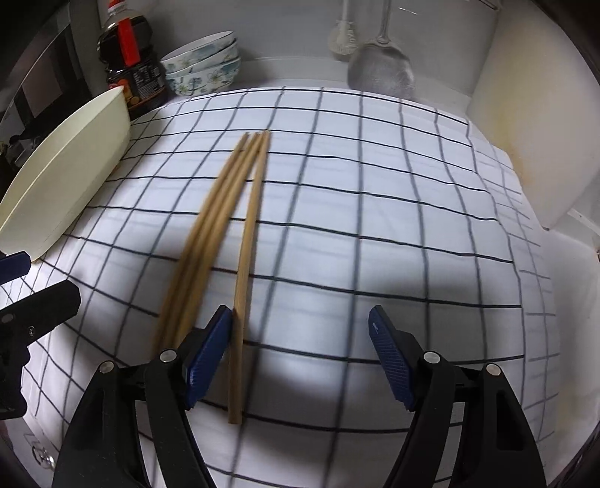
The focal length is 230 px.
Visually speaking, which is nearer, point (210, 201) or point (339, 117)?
point (210, 201)

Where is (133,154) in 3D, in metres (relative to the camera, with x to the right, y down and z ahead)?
(-0.203, -0.123, 0.204)

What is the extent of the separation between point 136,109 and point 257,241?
358 millimetres

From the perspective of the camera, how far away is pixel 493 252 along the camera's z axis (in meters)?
0.137

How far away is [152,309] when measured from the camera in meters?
0.120

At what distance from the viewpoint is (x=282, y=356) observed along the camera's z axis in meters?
0.110

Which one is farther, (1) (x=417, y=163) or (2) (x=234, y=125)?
(2) (x=234, y=125)

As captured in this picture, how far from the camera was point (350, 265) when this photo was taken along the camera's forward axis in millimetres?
136

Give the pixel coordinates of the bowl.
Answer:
(63, 180)

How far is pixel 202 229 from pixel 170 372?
0.104m

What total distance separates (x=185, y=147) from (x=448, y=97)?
16.73 inches

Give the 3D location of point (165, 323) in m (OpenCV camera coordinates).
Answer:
(-0.080, 0.040, 0.115)

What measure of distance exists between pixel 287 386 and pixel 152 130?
1.055 feet

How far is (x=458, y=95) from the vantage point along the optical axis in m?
0.265

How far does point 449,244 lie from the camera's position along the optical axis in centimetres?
14.2

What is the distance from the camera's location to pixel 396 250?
14.1cm

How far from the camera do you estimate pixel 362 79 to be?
8.88 inches

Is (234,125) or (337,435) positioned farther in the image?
(234,125)
